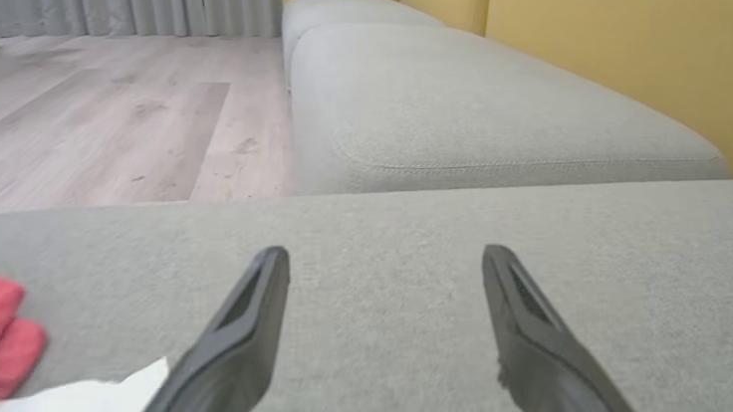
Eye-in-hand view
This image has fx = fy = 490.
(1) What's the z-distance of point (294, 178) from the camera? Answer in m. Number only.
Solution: 1.34
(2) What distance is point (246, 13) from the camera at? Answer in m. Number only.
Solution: 3.47
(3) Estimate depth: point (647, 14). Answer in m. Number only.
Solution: 0.86
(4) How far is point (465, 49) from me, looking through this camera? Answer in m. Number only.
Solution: 1.13
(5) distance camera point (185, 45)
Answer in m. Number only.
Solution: 3.10
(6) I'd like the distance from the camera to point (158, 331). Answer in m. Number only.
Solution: 0.23
